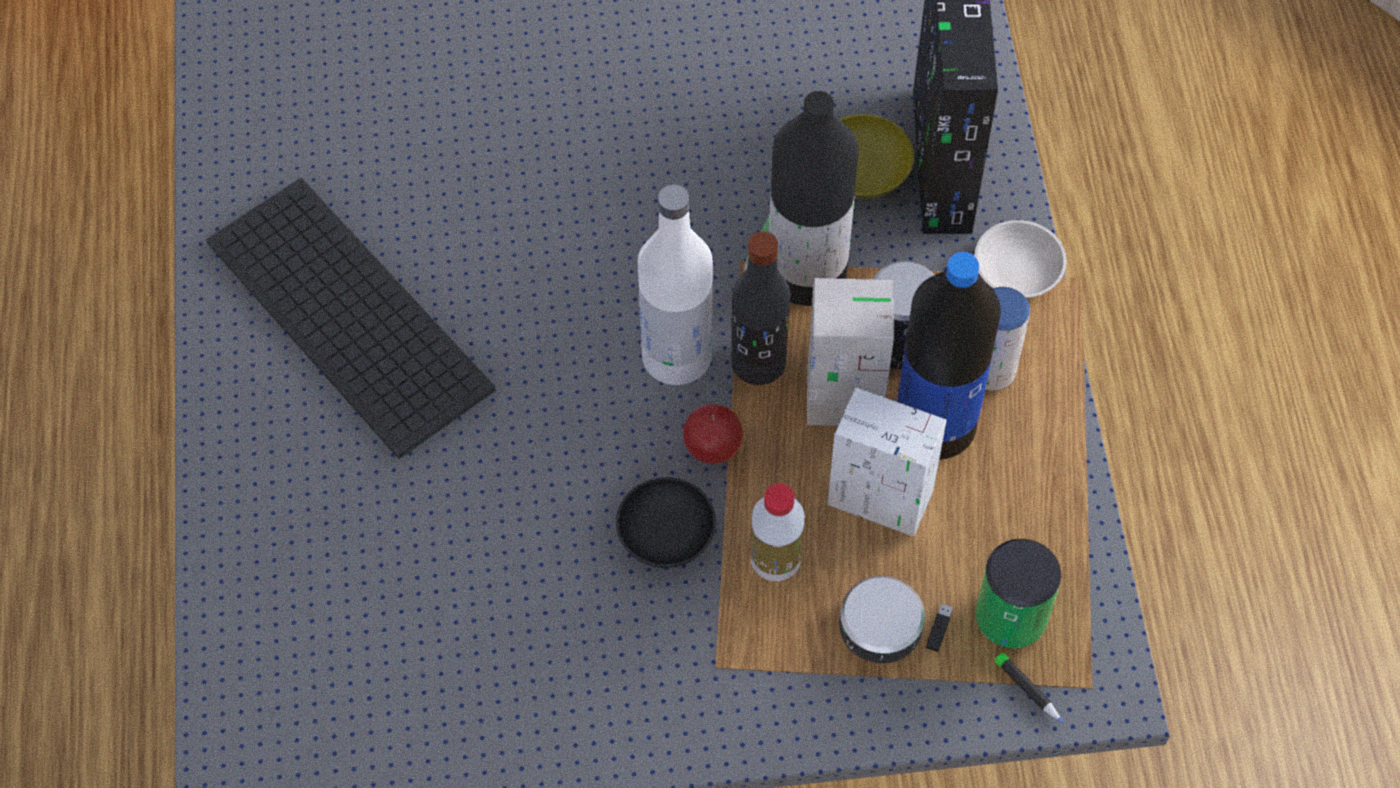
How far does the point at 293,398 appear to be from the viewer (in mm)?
2493

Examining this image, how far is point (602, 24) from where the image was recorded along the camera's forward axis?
2744 millimetres

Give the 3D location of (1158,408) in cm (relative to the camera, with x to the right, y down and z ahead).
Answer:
(68.8, 2.2, 347.6)

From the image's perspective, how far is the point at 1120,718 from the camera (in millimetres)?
2309

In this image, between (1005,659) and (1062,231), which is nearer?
(1005,659)

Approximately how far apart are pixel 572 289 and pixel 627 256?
0.07 metres

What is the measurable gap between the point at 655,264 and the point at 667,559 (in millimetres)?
308

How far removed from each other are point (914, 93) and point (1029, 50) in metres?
1.20

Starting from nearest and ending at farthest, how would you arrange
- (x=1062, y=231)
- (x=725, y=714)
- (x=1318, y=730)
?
(x=725, y=714) → (x=1318, y=730) → (x=1062, y=231)

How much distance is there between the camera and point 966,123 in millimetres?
2414

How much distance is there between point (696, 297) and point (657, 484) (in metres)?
0.20

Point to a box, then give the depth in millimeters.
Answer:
(885, 461), 2296 millimeters

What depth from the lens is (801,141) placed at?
2325 mm

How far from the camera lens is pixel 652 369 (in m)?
2.49

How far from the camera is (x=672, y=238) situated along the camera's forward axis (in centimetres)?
229.2

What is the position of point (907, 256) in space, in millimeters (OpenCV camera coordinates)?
(231, -153, 2581)

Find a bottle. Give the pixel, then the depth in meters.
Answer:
[813, 196], 2.363 meters

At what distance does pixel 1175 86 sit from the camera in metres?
3.77

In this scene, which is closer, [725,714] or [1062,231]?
[725,714]
